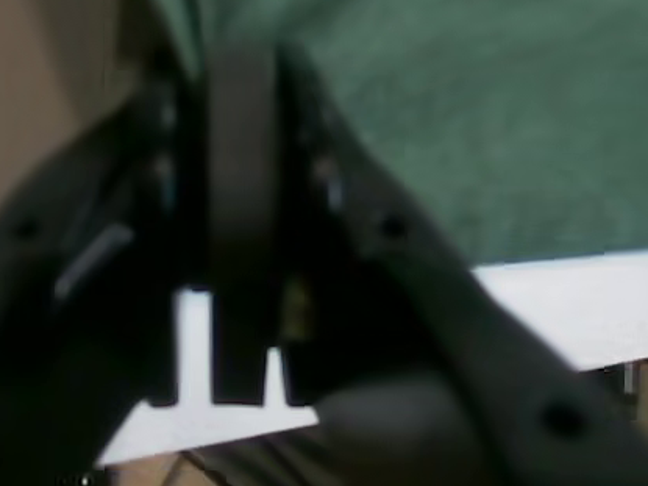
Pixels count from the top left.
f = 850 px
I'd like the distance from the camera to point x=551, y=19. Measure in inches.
Maybe 8.8 inches.

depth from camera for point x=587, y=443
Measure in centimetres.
Estimated at 6.6 centimetres.

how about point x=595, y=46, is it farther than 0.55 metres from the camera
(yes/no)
No.

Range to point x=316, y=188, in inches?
3.7 inches.

